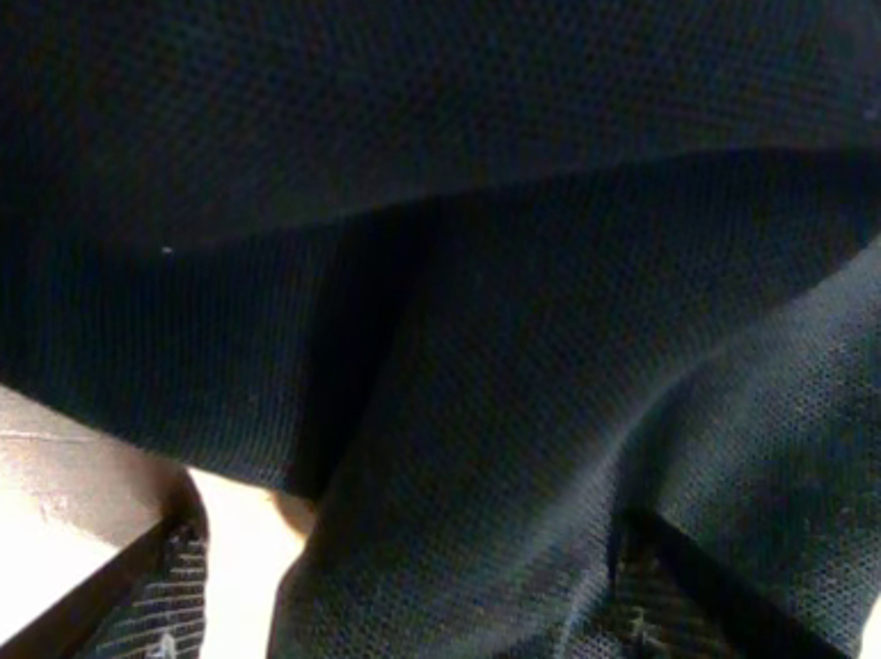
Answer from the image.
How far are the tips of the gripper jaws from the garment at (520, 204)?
Roughly 52 mm

